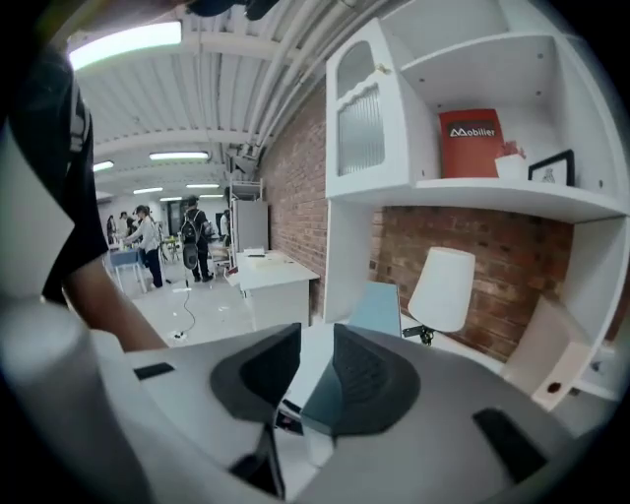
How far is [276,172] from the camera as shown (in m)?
2.078

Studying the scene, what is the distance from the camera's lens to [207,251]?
2868 mm

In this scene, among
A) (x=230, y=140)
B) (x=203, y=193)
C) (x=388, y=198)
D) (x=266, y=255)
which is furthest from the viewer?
(x=203, y=193)

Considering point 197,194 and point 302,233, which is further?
point 197,194

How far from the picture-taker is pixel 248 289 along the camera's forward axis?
3.092 feet

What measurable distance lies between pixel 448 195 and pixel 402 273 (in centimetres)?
42.1

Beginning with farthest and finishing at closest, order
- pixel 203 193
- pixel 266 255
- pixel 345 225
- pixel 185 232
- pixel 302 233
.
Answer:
pixel 203 193 > pixel 185 232 > pixel 266 255 > pixel 302 233 > pixel 345 225

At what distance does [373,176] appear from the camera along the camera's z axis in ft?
1.049

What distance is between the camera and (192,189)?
3631 millimetres

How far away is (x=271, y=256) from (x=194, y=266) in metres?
2.260

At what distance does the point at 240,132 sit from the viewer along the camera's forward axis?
6.802 feet

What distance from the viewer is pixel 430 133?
28.0 centimetres

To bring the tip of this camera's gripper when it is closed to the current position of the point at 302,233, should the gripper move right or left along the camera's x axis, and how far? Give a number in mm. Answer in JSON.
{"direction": "left", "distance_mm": 148}

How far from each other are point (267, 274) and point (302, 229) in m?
0.538

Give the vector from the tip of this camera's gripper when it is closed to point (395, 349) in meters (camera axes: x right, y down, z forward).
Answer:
(0.045, -0.004, -0.044)

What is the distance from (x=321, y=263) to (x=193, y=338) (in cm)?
179.8

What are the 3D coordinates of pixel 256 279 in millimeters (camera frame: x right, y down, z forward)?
(-484, 215, 1103)

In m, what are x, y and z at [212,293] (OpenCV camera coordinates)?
(-1.993, 0.794, 2.394)

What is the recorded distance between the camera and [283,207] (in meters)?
1.854

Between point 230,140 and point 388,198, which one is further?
point 230,140

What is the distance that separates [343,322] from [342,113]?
800mm

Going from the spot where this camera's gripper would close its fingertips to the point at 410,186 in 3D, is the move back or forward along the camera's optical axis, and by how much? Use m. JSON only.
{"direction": "forward", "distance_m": 0.149}

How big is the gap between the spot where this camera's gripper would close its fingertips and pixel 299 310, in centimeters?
118.9

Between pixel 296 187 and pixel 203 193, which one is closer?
pixel 296 187

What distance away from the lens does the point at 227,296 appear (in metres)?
2.356

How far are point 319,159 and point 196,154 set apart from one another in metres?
2.905

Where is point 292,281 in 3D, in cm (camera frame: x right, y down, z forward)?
(-19.6, 22.6, 111.8)
